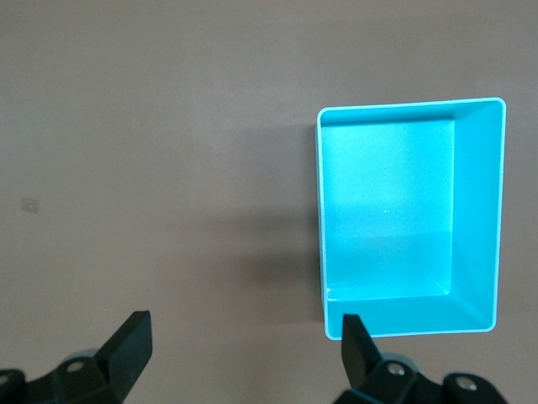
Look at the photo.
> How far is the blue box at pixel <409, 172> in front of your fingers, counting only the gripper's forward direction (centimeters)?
36.4 cm.
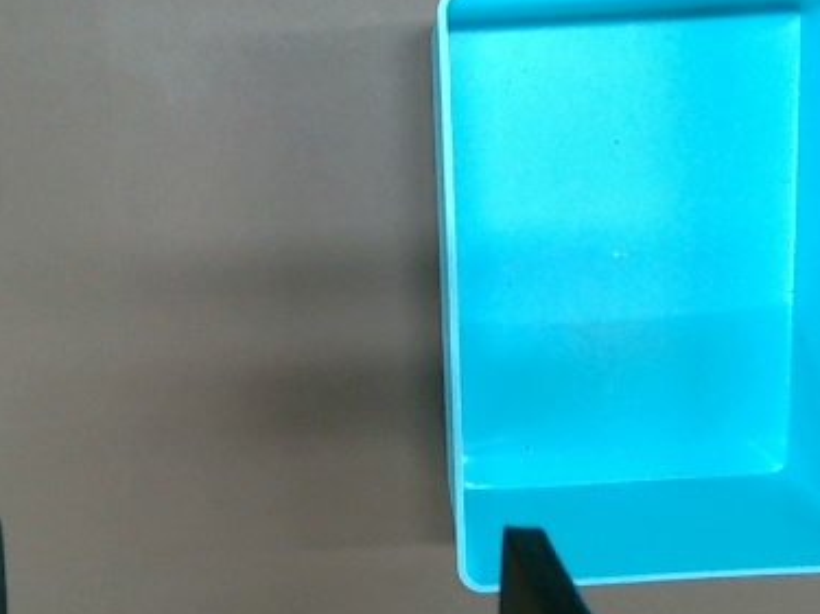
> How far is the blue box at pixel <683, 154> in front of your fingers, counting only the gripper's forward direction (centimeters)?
35.8 cm.
